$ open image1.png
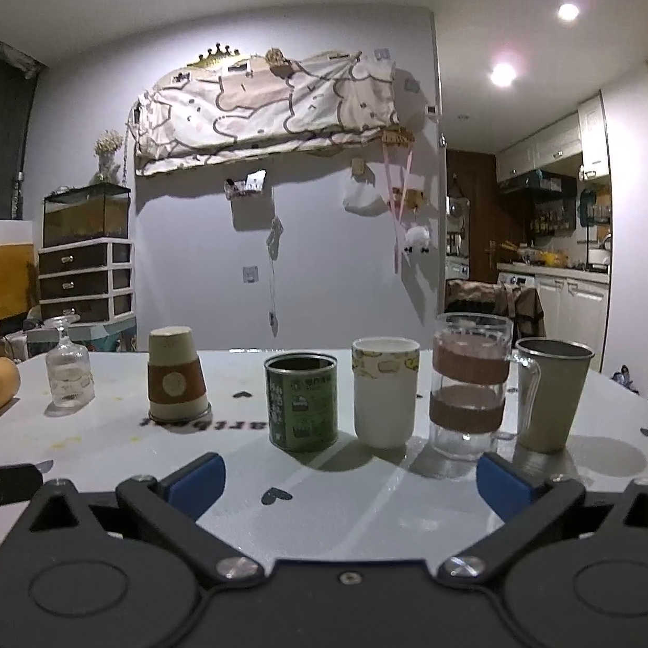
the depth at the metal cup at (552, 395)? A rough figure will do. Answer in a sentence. Measured from the camera, the metal cup at (552, 395) is 319 mm away.
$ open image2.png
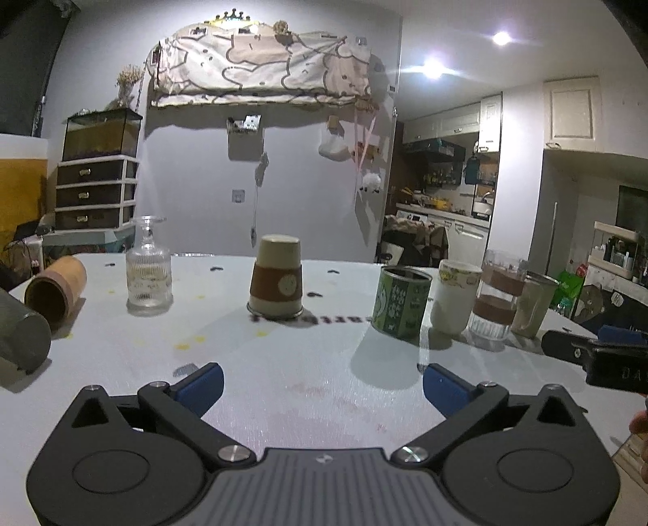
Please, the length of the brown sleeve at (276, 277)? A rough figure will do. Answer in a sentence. Based on the photo, the length of the brown sleeve at (276, 277) is estimated at 68 mm.
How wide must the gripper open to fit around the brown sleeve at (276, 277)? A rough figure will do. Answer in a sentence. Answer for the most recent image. The width across the brown sleeve at (276, 277) works out to 43 mm.
